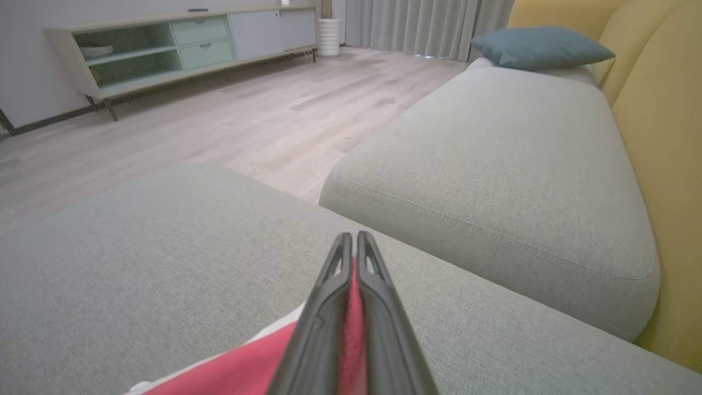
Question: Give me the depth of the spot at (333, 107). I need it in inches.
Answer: 69.8 in.

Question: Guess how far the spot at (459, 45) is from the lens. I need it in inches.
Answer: 115.8 in.

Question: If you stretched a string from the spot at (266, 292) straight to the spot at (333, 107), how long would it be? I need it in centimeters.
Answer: 171.7 cm.

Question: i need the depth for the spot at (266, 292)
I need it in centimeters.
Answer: 25.8 cm.

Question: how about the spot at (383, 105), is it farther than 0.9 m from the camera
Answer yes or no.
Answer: Yes.

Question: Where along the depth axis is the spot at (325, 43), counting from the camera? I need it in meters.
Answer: 2.923 m.

